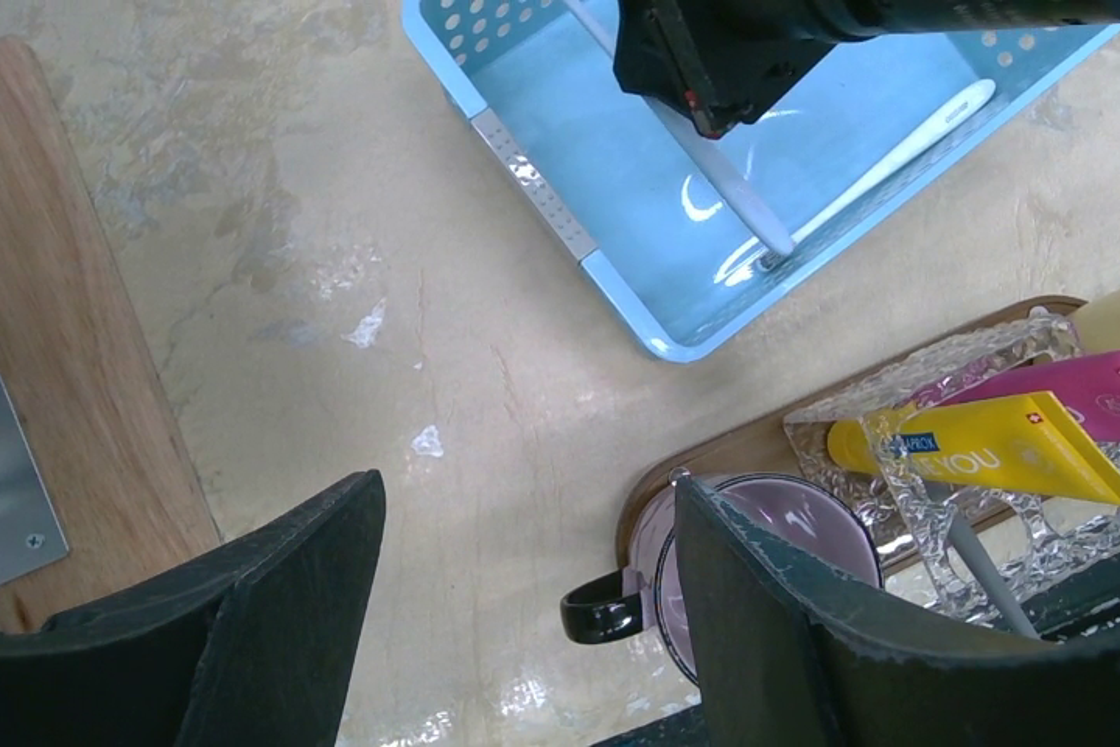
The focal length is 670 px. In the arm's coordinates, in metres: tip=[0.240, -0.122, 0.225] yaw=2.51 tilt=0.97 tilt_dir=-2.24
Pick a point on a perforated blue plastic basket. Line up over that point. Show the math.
Perforated blue plastic basket: pixel (623, 198)
Going straight down, the gripper lands at: (526, 474)
Error right in the image ≈ 0.053 m
Error up in the image ≈ 0.154 m
Image right, in the arm's axes = (cos(yaw), sin(yaw)) = (cos(2.51), sin(2.51)) = (-0.807, 0.590)
Image up, in the arm's axes = (-sin(yaw), cos(yaw)) = (-0.590, -0.807)
Move = error right · image right + error up · image up = 0.053 · (-0.807, 0.590) + 0.154 · (-0.590, -0.807) = (-0.134, -0.093) m
Target = tip + move = (0.240, -0.122) + (-0.134, -0.093) = (0.106, -0.215) m
Distance to move = √((-0.134)² + (-0.093)²) = 0.163 m
Already lined up (within 0.02 m)? 0.163 ≥ 0.02, so no
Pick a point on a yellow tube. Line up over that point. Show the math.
Yellow tube: pixel (1007, 442)
Going straight down, the gripper lands at: (526, 474)
Error right in the image ≈ 0.161 m
Error up in the image ≈ 0.012 m
Image right, in the arm's axes = (cos(yaw), sin(yaw)) = (cos(2.51), sin(2.51)) = (-0.807, 0.590)
Image up, in the arm's axes = (-sin(yaw), cos(yaw)) = (-0.590, -0.807)
Move = error right · image right + error up · image up = 0.161 · (-0.807, 0.590) + 0.012 · (-0.590, -0.807) = (-0.137, 0.085) m
Target = tip + move = (0.240, -0.122) + (-0.137, 0.085) = (0.103, -0.037) m
Distance to move = √((-0.137)² + 0.085²) = 0.161 m
Already lined up (within 0.02 m)? 0.161 ≥ 0.02, so no
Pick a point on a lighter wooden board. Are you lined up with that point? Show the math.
Lighter wooden board: pixel (10, 294)
Going straight down, the gripper lands at: (526, 474)
Error right in the image ≈ -0.269 m
Error up in the image ≈ 0.091 m
Image right, in the arm's axes = (cos(yaw), sin(yaw)) = (cos(2.51), sin(2.51)) = (-0.807, 0.590)
Image up, in the arm's axes = (-sin(yaw), cos(yaw)) = (-0.590, -0.807)
Move = error right · image right + error up · image up = -0.269 · (-0.807, 0.590) + 0.091 · (-0.590, -0.807) = (0.163, -0.232) m
Target = tip + move = (0.240, -0.122) + (0.163, -0.232) = (0.403, -0.354) m
Distance to move = √(0.163² + (-0.232)²) = 0.284 m
Lined up (within 0.02 m)? 0.284 ≥ 0.02, so no
